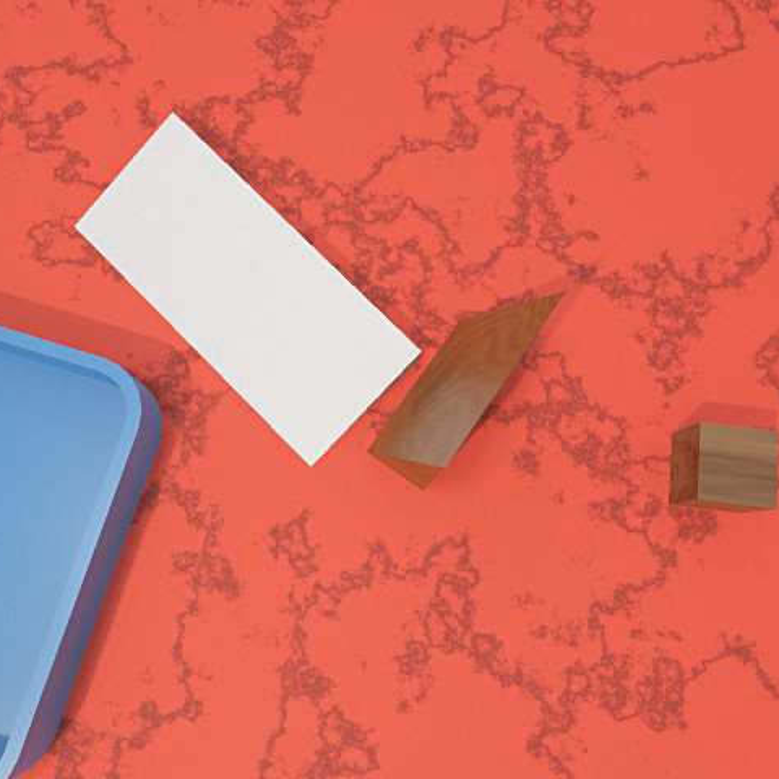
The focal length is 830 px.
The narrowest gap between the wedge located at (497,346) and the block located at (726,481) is 77 millimeters.
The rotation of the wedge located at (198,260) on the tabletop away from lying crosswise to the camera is 45 deg.
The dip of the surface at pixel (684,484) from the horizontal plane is 90 deg.
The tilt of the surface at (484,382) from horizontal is 72 deg.
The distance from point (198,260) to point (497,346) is 148 millimeters.
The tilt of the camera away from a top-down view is 12 deg.
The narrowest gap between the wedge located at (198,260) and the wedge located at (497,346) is 5 millimeters.
